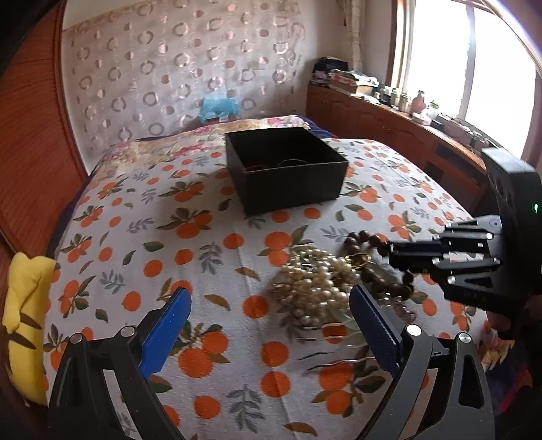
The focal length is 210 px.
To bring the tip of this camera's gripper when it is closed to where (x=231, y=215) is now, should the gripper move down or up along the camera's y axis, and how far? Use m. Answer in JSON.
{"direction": "up", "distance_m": 0.052}

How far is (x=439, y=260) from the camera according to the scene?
0.136 meters

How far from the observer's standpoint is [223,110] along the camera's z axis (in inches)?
66.66

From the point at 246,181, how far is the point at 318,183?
0.287 ft

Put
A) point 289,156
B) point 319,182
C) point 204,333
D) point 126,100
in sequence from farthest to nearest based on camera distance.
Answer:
1. point 126,100
2. point 289,156
3. point 319,182
4. point 204,333

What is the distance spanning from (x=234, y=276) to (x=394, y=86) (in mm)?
2169

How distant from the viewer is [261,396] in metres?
0.111

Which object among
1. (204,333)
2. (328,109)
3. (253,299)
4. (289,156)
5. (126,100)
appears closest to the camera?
(204,333)

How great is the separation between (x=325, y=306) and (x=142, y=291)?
0.162 metres

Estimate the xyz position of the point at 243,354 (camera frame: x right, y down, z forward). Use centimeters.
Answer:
(-2.0, 9.2, 13.3)

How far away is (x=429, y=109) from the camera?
40.62 inches

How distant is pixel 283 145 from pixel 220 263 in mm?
214

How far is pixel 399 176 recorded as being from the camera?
33.2cm

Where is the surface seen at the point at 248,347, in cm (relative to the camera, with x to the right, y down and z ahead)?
(-1.7, 8.7, 13.8)

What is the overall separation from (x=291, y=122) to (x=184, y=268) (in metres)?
1.402

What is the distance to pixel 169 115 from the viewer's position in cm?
158.5

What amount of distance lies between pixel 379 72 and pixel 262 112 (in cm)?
128.1

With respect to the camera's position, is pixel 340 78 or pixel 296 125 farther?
pixel 340 78

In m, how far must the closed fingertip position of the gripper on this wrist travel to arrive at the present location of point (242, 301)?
0.048

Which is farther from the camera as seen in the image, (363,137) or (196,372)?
(363,137)

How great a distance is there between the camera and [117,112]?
1.301 meters

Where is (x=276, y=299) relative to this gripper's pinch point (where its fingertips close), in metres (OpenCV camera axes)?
(0.005, 0.022, 0.036)

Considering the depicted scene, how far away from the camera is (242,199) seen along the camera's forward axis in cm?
24.1

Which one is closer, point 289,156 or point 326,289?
point 326,289

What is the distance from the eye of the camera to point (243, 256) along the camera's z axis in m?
0.197

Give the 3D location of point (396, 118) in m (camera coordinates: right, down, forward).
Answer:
(0.883, -0.786, 1.115)

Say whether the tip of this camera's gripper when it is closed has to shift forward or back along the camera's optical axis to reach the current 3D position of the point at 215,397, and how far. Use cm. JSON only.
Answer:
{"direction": "back", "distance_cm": 2.3}
